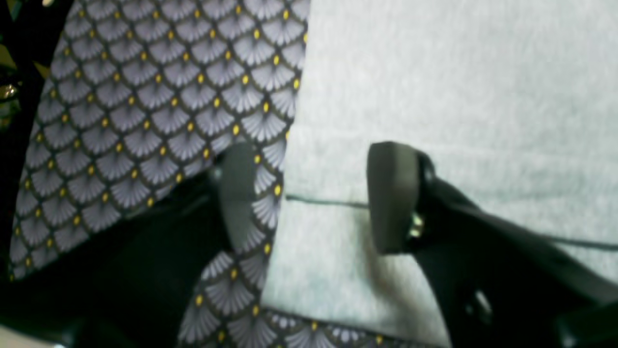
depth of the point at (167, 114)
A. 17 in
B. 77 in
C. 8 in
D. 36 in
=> C
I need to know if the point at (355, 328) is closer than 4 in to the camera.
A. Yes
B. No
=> B
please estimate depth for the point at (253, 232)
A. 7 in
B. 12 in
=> A
